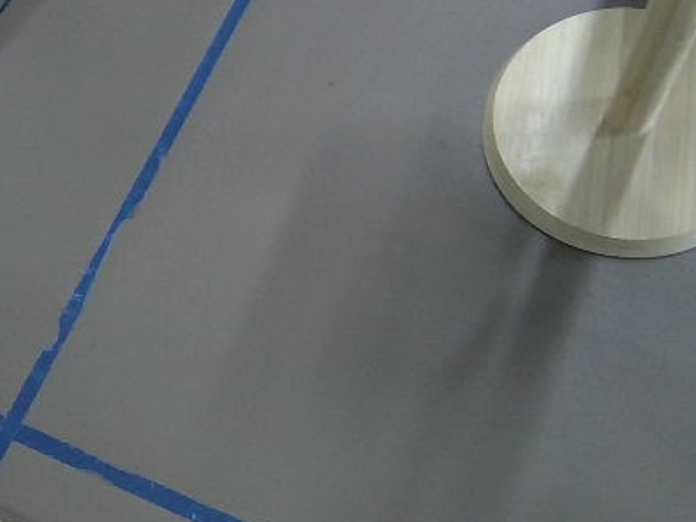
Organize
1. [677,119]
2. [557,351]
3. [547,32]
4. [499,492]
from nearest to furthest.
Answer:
[499,492] → [557,351] → [677,119] → [547,32]

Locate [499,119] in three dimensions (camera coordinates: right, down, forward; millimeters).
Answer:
(83, -78, 457)

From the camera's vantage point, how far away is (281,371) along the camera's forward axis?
0.421 meters

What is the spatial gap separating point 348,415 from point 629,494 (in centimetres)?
13.9

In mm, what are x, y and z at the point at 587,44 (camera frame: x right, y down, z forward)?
(134, -121, 470)

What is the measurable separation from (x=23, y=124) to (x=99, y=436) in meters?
0.205

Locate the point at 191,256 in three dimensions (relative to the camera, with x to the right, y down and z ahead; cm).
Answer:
(-8.7, -0.2, 45.1)

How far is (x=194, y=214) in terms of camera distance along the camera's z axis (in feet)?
1.514

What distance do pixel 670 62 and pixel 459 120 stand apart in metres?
0.119

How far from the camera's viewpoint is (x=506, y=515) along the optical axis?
0.384 m

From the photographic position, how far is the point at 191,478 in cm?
40.2

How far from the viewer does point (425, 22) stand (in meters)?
0.501

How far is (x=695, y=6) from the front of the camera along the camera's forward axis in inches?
13.95

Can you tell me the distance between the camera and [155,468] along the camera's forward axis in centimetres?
40.5

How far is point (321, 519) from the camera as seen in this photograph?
38.9cm

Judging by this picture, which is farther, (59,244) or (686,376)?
(59,244)

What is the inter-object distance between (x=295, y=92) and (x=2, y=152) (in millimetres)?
180

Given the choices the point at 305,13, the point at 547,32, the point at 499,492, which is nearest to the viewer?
the point at 499,492

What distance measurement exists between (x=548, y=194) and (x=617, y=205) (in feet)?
0.115

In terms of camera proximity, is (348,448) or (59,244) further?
(59,244)

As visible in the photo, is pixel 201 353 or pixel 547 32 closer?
pixel 201 353

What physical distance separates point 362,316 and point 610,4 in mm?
241

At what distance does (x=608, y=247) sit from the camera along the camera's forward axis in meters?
0.430
